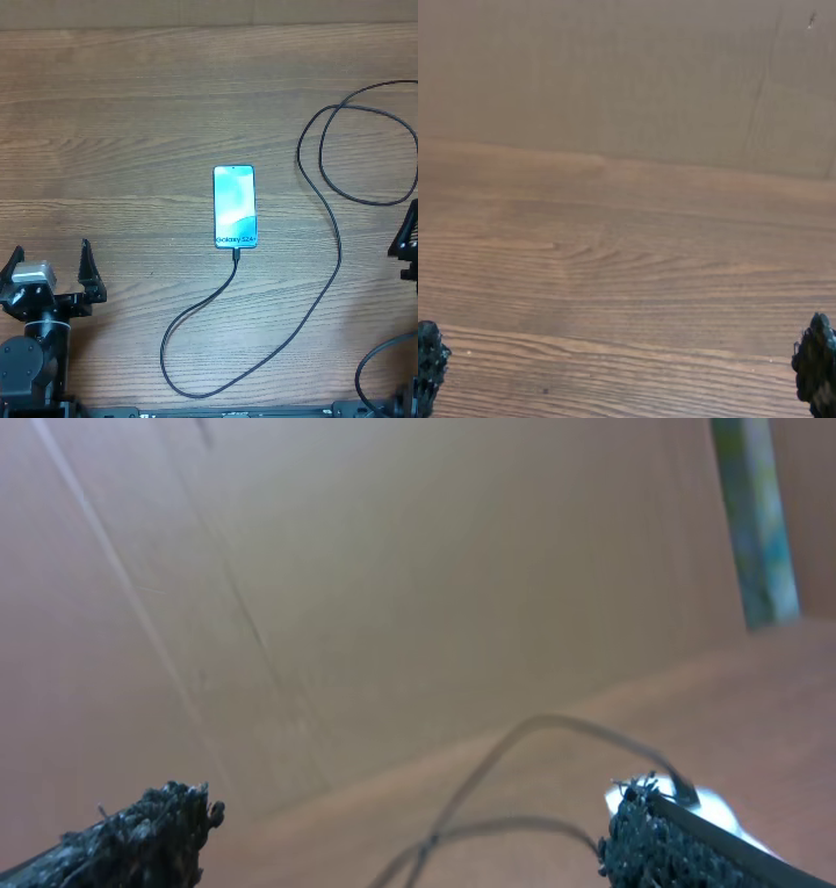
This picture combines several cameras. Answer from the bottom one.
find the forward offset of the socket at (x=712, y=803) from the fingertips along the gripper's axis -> 146 mm
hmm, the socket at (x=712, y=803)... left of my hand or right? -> right
